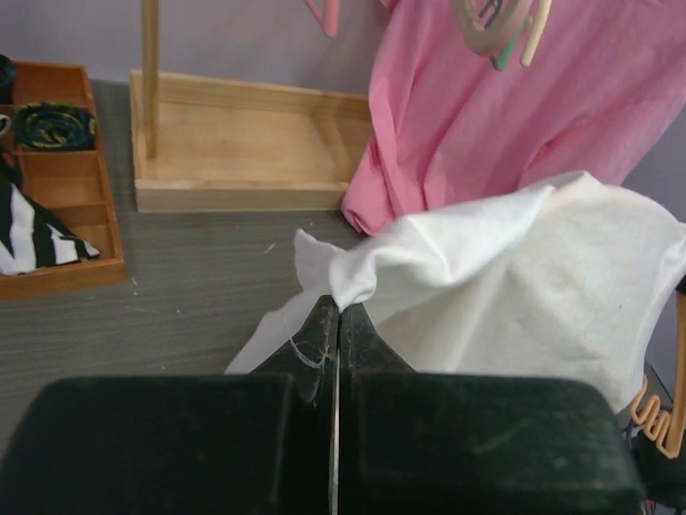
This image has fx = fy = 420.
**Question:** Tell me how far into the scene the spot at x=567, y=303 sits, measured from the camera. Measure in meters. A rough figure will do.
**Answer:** 0.25 meters

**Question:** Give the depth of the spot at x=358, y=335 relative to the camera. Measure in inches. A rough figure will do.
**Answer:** 4 inches

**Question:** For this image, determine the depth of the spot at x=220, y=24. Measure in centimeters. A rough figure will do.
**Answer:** 67 centimeters

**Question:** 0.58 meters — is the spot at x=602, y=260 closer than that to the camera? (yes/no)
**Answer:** Yes

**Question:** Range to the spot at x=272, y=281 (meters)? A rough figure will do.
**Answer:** 0.59 meters

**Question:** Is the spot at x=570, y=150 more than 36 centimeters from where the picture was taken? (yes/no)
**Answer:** Yes

